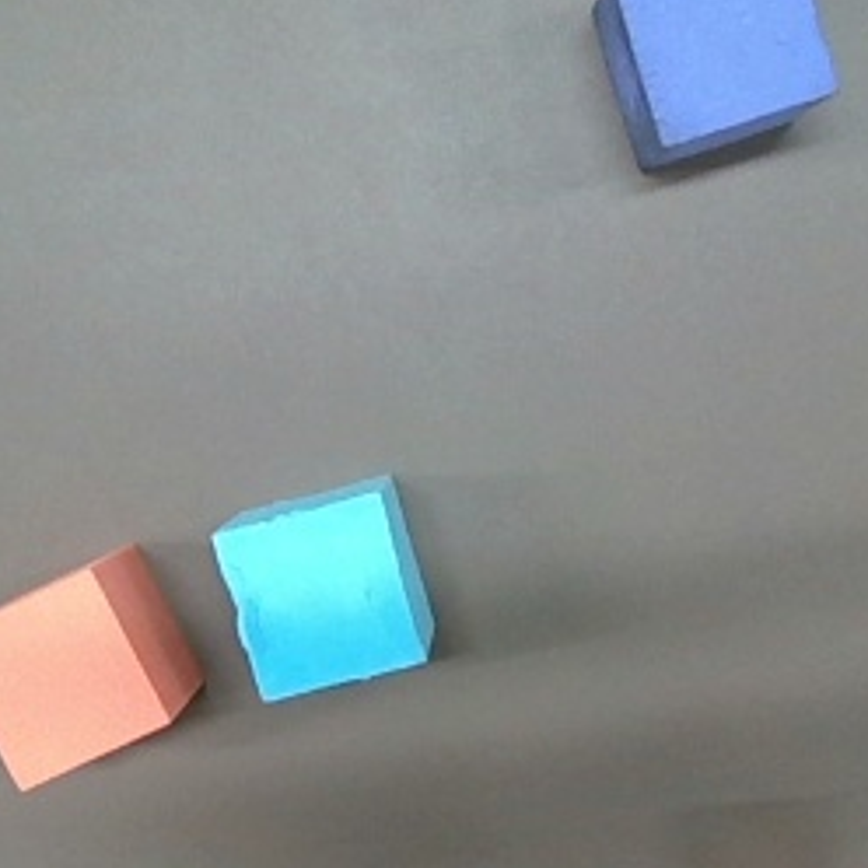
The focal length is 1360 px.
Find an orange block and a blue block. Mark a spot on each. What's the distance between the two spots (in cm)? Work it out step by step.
Orange block: pixel (71, 673), depth ≈ 45.8 cm
Blue block: pixel (708, 26), depth ≈ 42.3 cm
Offset across the image ≈ 29.3 cm
Depth offset = 45.8 - 42.3 = 3.5 cm
Total distance = √(offset across the image² + depth offset²) = √(29.3² + 3.5²) = 29.5 cm
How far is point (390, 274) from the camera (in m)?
0.50
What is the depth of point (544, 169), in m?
0.49
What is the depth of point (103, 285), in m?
0.50
